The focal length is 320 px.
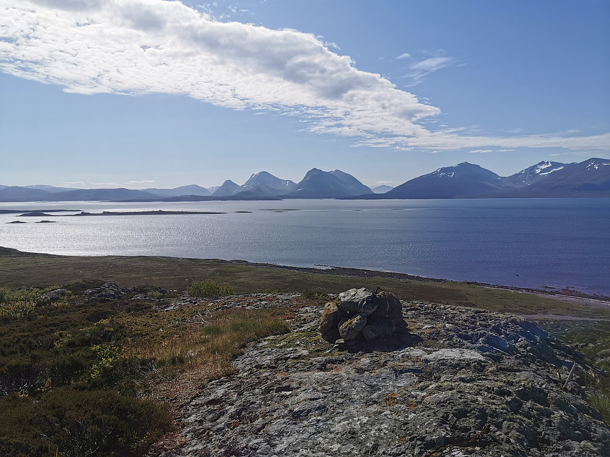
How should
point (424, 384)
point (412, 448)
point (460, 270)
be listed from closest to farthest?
point (412, 448), point (424, 384), point (460, 270)

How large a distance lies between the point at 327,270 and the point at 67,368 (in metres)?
66.7

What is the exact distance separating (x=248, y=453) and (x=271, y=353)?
6.22m

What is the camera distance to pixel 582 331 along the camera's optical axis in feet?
103

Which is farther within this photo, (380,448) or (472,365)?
(472,365)

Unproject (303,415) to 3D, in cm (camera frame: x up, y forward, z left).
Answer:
(-520, 903, 4)

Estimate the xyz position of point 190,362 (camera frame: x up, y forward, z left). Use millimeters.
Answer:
(-5799, 13992, 4931)

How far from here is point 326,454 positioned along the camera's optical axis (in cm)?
745

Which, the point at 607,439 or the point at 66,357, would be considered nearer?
the point at 607,439

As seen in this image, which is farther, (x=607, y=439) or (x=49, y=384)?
(x=49, y=384)

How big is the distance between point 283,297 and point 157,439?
20.3 m

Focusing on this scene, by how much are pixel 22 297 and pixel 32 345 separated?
20.6 meters

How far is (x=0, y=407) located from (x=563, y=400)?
15.9 m

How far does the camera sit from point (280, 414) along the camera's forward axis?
9.21 metres

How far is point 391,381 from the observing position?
9.95 meters

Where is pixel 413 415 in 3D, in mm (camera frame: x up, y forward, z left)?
(-4678, 8094, -2715)

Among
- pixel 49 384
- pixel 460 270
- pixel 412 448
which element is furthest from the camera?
pixel 460 270

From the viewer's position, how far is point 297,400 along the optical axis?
976cm

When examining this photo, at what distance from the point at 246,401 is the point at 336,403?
300 cm

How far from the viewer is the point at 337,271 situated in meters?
75.8

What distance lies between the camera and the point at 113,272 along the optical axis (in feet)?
216

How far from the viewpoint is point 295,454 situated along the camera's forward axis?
7621mm

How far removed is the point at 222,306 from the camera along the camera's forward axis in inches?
1064
